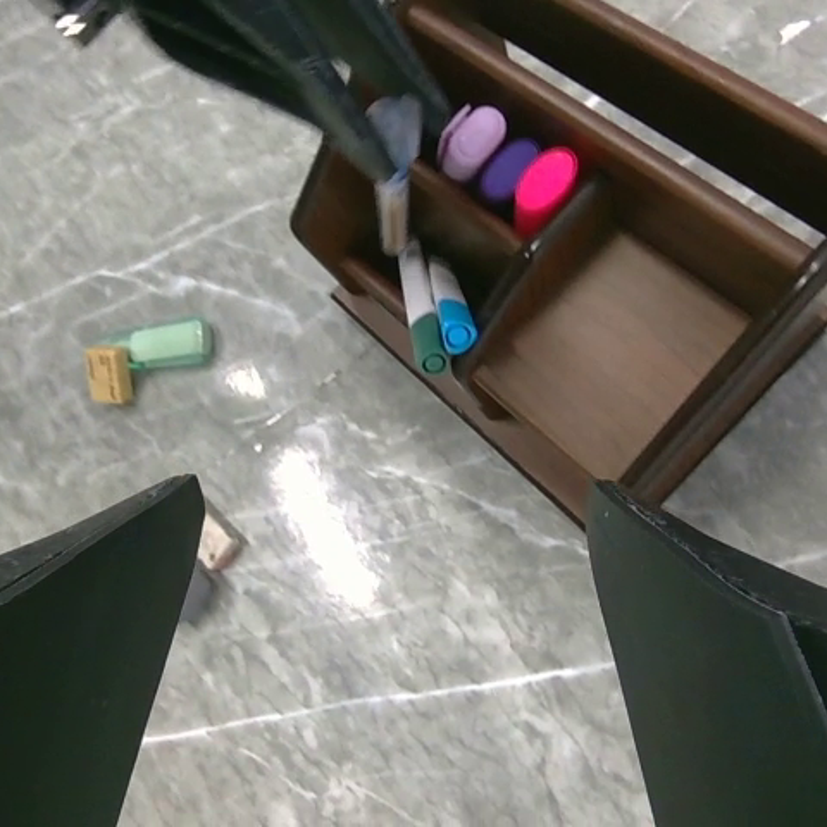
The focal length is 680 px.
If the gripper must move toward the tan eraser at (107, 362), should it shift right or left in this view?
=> left
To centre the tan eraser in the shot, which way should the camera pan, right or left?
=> left
